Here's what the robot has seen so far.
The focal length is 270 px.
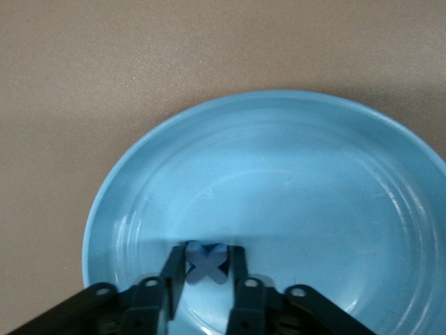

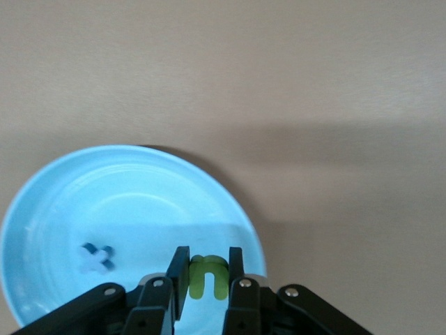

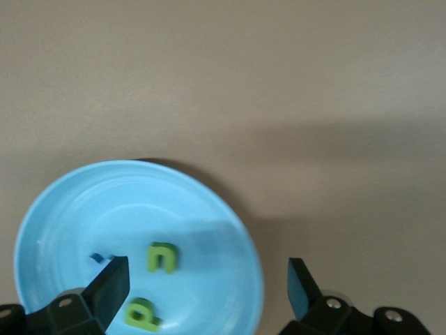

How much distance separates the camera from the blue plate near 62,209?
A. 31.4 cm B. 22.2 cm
B
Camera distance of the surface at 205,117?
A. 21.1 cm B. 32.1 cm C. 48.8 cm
A
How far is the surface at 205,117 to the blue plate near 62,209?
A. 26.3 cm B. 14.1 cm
B
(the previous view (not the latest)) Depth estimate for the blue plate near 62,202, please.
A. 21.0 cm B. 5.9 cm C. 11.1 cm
A
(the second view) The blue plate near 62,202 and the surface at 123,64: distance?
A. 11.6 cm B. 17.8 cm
A
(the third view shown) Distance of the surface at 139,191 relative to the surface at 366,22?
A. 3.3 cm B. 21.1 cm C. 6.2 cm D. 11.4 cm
B
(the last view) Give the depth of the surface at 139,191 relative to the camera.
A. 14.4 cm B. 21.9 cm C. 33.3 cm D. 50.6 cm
B
